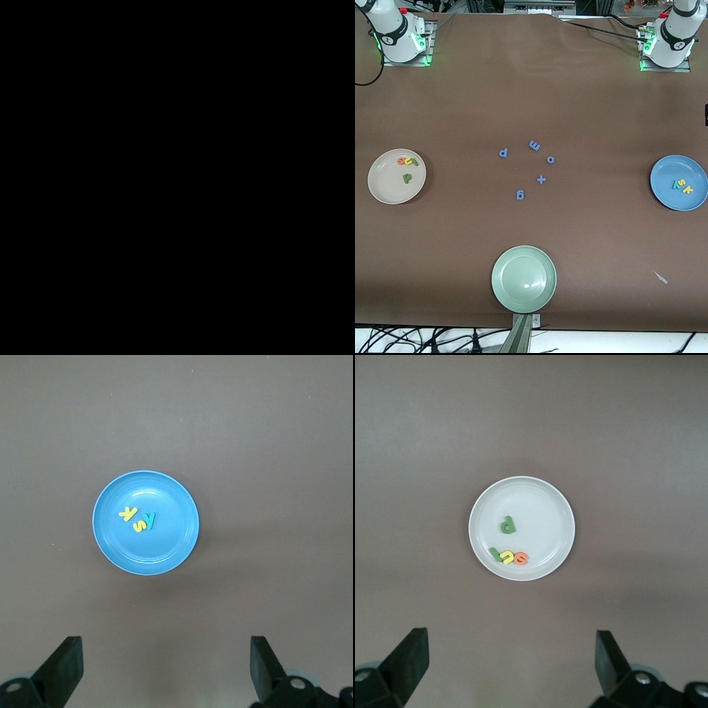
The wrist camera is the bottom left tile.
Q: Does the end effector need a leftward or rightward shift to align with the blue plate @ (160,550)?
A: Left.
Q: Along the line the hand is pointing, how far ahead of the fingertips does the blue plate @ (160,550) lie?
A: 15.5 inches.
